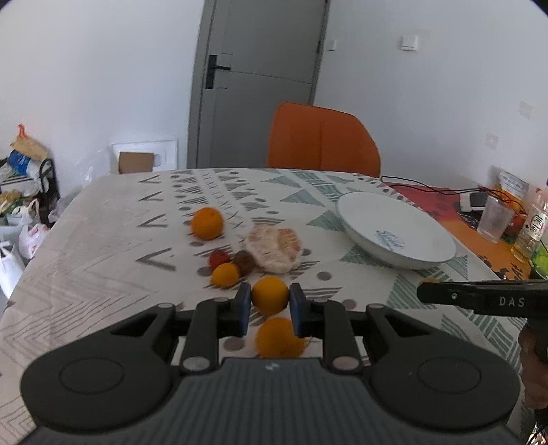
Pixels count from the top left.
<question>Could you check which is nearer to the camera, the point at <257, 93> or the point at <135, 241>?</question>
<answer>the point at <135, 241></answer>
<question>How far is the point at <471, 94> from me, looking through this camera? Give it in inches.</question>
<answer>26 in</answer>
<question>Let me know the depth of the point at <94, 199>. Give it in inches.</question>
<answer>14 in</answer>
